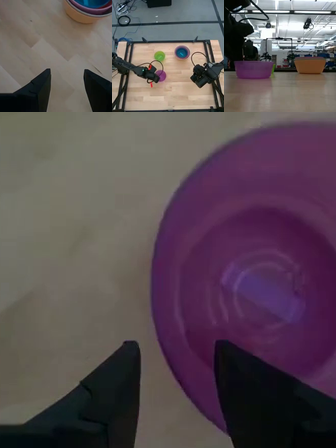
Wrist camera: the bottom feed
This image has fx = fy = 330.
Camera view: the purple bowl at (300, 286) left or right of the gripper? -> Right.
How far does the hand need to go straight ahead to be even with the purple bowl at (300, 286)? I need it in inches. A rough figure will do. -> 2 in.
